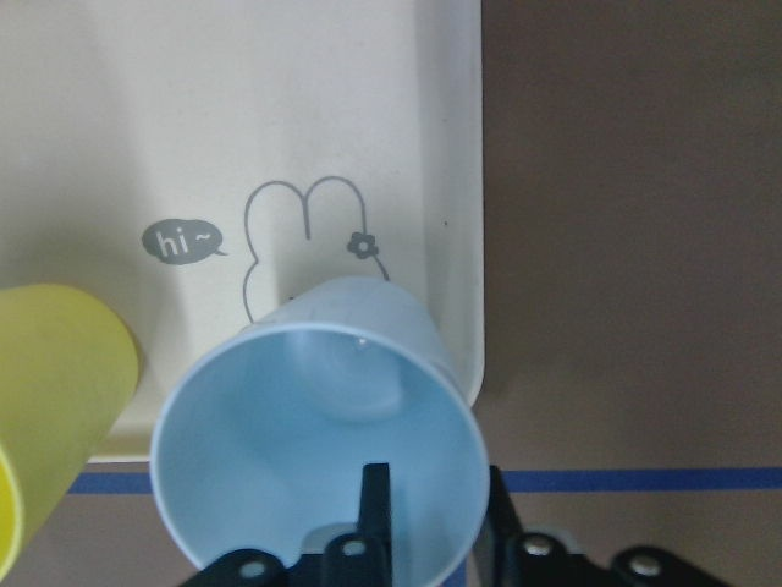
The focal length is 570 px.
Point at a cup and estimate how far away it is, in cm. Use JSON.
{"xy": [318, 428], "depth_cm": 19.6}
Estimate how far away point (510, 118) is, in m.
0.185
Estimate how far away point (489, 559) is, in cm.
12.7
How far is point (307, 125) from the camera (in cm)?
18.6
